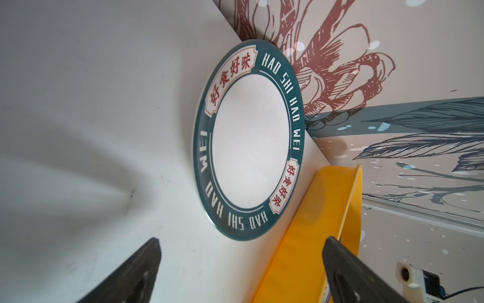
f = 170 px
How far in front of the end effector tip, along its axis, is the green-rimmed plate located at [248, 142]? Something like 10.1cm.
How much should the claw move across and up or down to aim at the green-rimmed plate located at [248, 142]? Approximately 1.0cm to the right and 1.3cm up.
